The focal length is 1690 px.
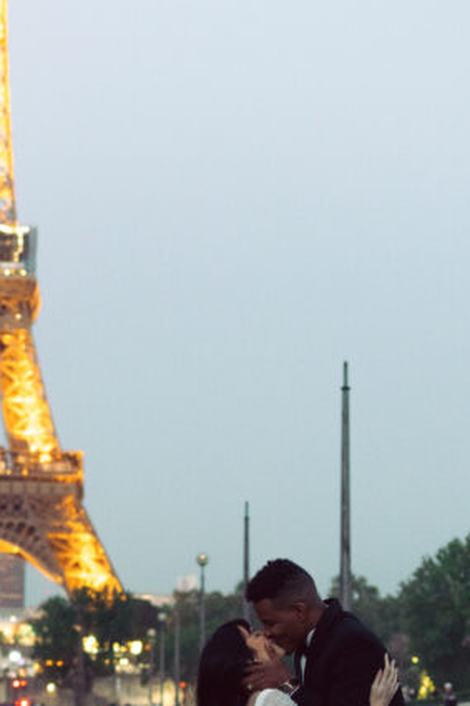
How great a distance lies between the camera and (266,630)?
507 cm

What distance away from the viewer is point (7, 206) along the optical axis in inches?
2899

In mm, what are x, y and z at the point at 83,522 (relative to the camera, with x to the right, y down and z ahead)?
(-6445, 7227, 71660)

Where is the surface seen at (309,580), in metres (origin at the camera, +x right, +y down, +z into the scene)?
(0.22, 0.67, 4.95)

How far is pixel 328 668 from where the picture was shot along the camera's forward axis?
4.97 metres

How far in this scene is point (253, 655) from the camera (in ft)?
16.1

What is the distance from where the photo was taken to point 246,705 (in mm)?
4902

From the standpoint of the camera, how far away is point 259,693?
4820 mm

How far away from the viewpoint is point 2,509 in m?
71.9

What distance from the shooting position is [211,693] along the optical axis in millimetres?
4932

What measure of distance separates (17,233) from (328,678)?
69001 mm

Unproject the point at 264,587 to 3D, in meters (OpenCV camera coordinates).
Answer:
(0.09, 0.69, 4.92)

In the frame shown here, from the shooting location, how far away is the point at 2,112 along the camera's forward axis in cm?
7436
